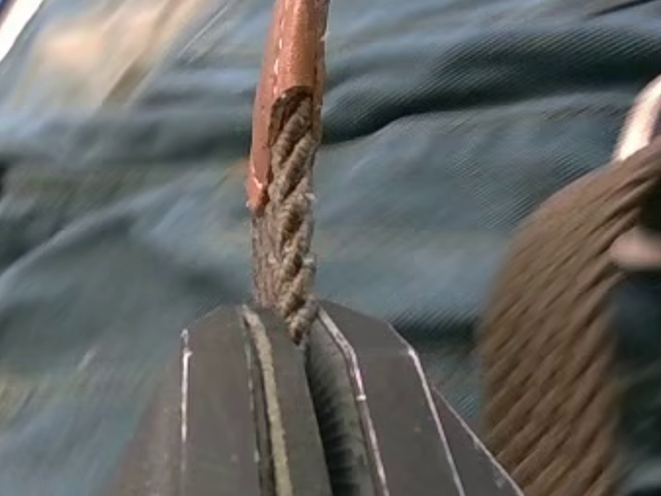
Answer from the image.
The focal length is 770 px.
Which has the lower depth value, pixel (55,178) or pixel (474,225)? Pixel (474,225).
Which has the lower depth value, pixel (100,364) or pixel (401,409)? Pixel (401,409).
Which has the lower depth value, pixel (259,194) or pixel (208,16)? Pixel (259,194).
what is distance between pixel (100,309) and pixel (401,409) About 0.194 metres.
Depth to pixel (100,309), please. About 0.244 metres.
